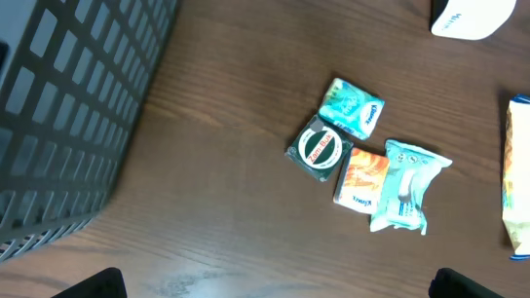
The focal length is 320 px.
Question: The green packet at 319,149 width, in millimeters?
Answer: 63 millimeters

